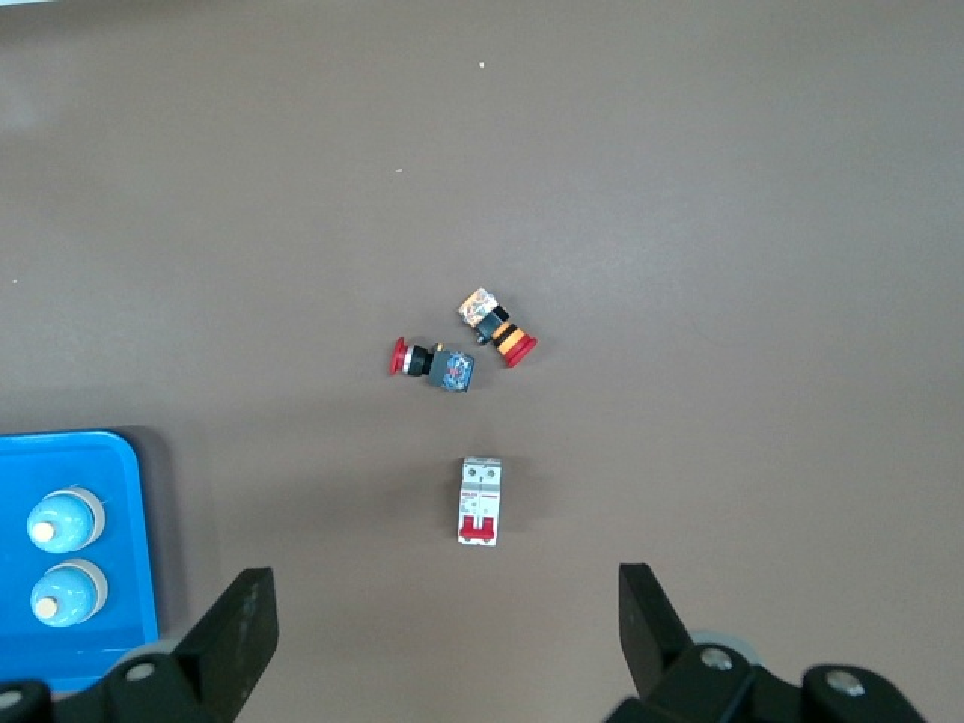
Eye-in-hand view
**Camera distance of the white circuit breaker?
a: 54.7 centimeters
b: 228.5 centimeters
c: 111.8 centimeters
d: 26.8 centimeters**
a

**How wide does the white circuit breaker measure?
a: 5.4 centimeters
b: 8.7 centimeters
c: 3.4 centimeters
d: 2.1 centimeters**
c

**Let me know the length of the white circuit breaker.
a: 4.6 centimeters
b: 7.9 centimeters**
b

